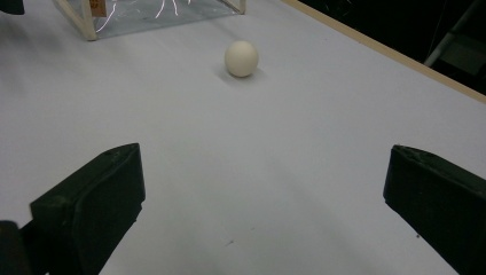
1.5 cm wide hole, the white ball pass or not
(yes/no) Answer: no
